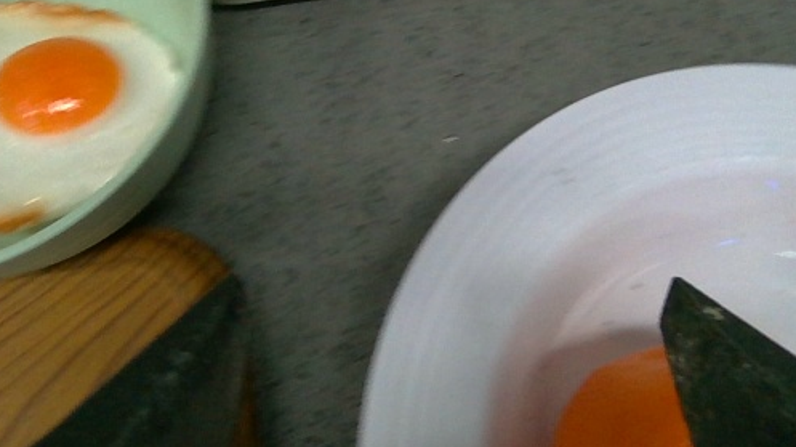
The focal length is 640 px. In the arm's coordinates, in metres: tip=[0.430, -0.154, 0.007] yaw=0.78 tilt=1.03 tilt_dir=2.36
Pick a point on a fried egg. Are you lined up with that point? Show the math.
Fried egg: pixel (21, 119)
Going straight down, the gripper lands at: (426, 384)
Offset right in the picture ~ -0.121 m
Offset up in the picture ~ 0.076 m
Picture right, in the arm's axes = (cos(yaw), sin(yaw)) = (cos(0.78), sin(0.78)) = (0.711, 0.703)
Picture up, in the arm's axes = (-sin(yaw), cos(yaw)) = (-0.703, 0.711)
Move = offset right * picture right + offset up * picture up = -0.121 * (0.711, 0.703) + 0.076 * (-0.703, 0.711) = (-0.139, -0.031) m
Goal = tip + move = (0.430, -0.154) + (-0.139, -0.031) = (0.291, -0.185) m
Length of the move = sqrt((-0.139)**2 + (-0.031)**2) = 0.142 m
Lined up (within 0.02 m)? 0.142 >= 0.02, so no
